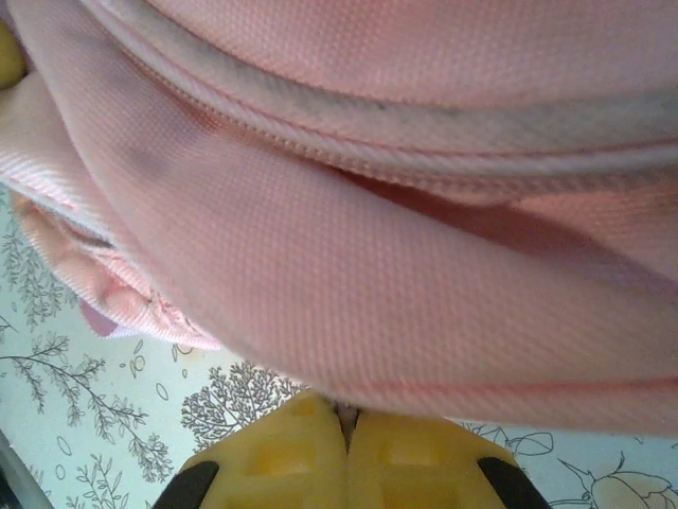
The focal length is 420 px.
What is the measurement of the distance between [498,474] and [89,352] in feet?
0.60

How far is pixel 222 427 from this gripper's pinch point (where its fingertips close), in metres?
0.08

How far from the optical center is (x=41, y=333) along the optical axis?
197mm

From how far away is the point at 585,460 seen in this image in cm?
10.6

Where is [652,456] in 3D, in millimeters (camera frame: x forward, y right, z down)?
(100, 76, 50)

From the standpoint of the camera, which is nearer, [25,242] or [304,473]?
[304,473]

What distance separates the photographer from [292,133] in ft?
0.25

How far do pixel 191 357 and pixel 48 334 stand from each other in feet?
0.29

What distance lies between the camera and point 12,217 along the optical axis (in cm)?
21.5

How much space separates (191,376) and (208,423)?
0.061ft

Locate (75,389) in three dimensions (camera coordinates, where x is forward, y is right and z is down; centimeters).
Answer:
(18.4, -12.0, 6.1)

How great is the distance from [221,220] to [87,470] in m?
0.17

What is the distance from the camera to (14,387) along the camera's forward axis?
201 mm

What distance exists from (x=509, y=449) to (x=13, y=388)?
22.6cm

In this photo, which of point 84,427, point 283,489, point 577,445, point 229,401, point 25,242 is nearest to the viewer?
point 283,489

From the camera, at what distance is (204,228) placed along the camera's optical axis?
0.08m

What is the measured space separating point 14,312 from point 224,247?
0.20 meters

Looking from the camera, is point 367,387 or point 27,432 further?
point 27,432

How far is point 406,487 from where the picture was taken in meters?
0.06

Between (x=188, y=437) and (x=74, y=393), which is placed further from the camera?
(x=74, y=393)

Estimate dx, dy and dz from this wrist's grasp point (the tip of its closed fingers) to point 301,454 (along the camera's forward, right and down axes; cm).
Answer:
(-2.3, -0.8, -0.1)

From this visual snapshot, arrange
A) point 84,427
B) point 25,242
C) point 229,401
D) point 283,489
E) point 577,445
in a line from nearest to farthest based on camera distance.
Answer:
point 283,489, point 577,445, point 229,401, point 84,427, point 25,242

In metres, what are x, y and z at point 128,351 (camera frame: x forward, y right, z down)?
(0.173, -0.090, 0.041)

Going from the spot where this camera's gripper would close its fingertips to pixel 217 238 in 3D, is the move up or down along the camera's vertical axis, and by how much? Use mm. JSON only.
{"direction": "up", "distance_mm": 39}

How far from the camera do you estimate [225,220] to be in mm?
75

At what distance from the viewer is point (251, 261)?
73mm

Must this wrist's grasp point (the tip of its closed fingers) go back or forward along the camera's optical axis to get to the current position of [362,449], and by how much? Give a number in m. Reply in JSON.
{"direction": "back", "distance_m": 0.028}
